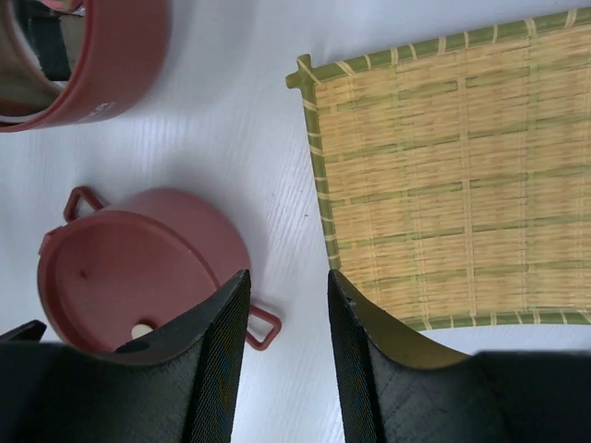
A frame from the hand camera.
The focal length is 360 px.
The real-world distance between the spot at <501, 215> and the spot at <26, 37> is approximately 0.38 m.
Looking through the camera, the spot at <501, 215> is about 0.26 m away.
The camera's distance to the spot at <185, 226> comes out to 0.25 m.
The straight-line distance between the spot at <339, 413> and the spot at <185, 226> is 0.24 m.
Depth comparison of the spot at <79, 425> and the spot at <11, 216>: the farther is the spot at <11, 216>.
